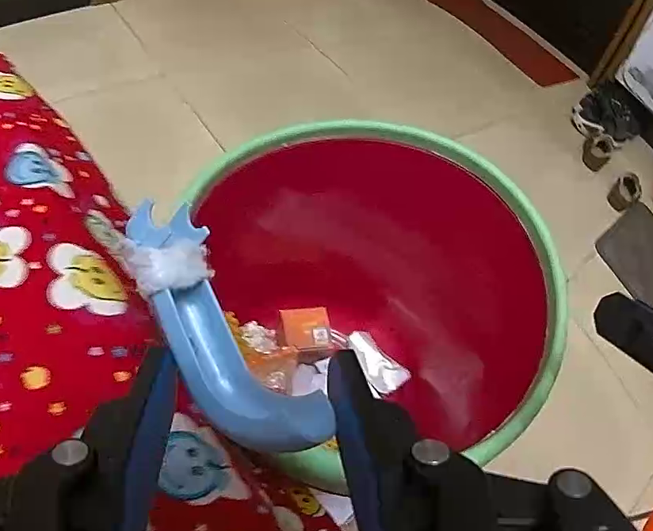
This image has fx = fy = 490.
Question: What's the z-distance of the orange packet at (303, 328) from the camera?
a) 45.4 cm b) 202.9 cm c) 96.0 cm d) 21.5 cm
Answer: a) 45.4 cm

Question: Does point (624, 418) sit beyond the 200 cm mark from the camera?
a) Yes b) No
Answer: b) No

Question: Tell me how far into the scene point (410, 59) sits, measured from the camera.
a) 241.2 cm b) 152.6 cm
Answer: b) 152.6 cm

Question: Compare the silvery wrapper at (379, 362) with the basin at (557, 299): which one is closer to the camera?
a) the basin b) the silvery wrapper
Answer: a) the basin

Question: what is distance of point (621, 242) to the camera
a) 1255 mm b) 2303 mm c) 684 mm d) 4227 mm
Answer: a) 1255 mm

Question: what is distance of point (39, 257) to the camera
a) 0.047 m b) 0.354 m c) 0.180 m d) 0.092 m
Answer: c) 0.180 m

